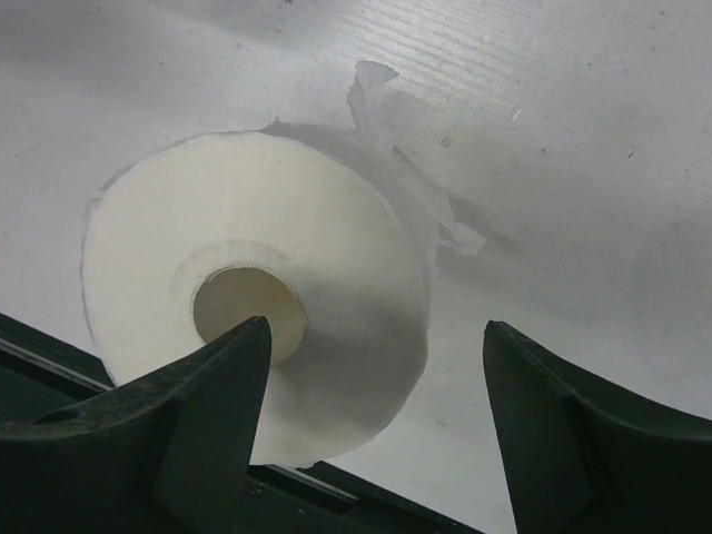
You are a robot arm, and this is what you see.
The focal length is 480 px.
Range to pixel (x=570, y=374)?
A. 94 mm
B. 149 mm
A. 94 mm

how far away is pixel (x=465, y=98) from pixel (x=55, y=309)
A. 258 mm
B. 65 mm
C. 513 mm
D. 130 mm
A. 258 mm

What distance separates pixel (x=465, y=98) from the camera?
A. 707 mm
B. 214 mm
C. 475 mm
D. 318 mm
B. 214 mm

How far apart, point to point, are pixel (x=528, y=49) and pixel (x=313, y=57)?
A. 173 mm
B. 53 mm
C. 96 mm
C. 96 mm

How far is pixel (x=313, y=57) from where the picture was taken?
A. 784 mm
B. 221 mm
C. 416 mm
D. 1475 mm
B. 221 mm

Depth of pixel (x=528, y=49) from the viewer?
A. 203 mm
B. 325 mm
A. 203 mm

